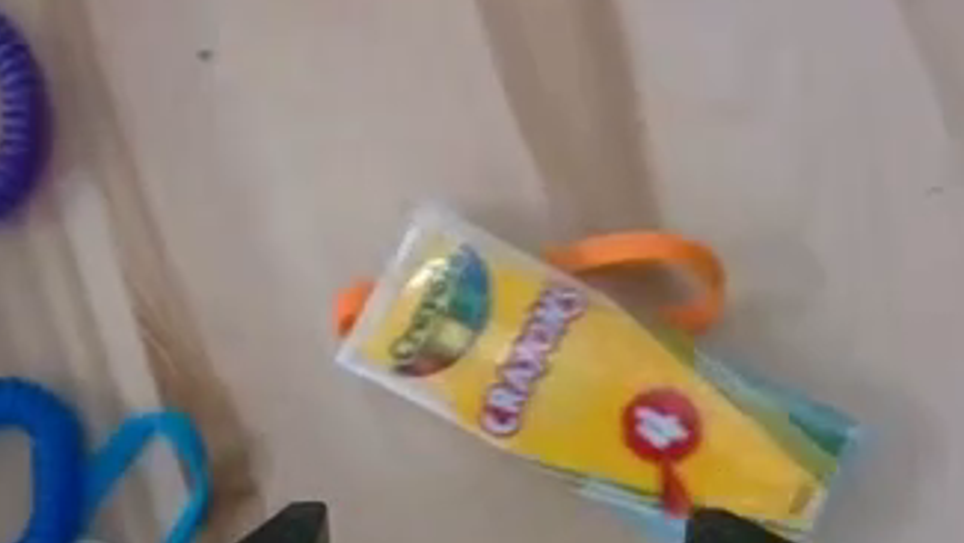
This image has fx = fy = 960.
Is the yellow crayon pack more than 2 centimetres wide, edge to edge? Yes
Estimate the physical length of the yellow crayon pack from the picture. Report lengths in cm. Physically, the yellow crayon pack is about 9.6 centimetres in length.
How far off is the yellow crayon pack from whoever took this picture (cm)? From the viewpoint of this photo, the yellow crayon pack is 18.6 centimetres away.
